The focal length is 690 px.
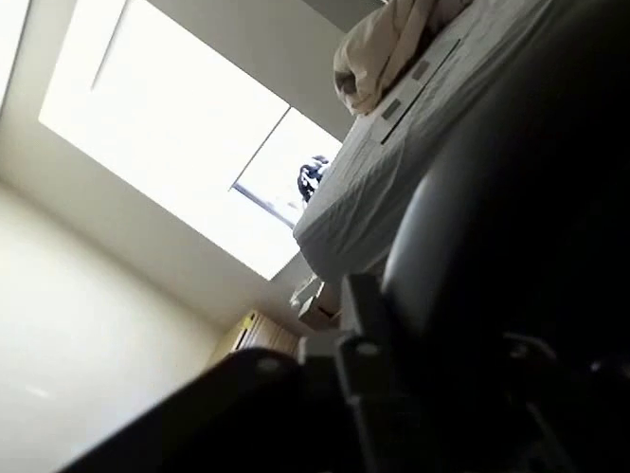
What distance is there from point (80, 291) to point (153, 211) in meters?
0.768

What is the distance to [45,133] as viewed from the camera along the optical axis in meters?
4.398

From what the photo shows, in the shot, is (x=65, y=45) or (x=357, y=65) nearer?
(x=357, y=65)

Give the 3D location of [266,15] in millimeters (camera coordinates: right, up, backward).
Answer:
(-233, 1056, -3323)

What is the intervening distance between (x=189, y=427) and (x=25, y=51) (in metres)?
4.382

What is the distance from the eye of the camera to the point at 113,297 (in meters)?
4.804

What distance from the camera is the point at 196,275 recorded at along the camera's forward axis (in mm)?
4859

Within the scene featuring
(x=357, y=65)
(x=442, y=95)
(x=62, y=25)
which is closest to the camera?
(x=442, y=95)

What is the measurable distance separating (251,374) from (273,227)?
4.373 metres

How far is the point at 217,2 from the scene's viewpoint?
336.2cm

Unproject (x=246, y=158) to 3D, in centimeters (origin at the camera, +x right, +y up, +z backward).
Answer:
(-41.0, 46.6, -414.9)

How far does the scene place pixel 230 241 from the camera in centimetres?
467.0

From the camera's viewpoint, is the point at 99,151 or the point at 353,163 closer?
the point at 353,163

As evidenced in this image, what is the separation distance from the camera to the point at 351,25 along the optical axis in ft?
10.754

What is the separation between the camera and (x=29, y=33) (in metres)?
3.900

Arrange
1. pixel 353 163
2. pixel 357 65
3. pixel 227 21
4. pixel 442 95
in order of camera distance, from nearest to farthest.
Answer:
pixel 442 95, pixel 353 163, pixel 357 65, pixel 227 21

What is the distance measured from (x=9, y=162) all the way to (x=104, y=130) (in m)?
0.824

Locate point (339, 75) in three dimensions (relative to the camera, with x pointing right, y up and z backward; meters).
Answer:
(0.075, 0.501, -2.172)

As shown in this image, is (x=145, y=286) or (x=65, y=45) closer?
(x=65, y=45)

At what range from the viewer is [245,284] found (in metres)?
4.766

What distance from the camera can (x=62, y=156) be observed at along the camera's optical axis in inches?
176.23

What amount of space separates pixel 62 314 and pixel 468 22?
3.689m

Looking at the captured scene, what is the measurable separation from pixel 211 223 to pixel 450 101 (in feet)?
11.044
